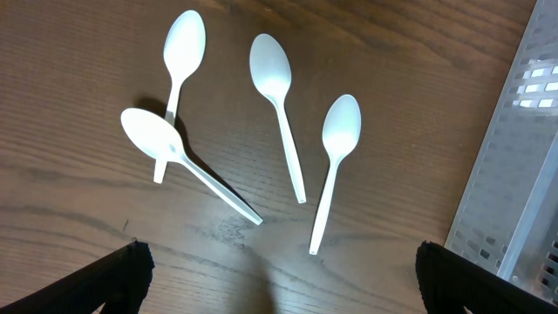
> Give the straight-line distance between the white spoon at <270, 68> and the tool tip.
about 20.7 cm
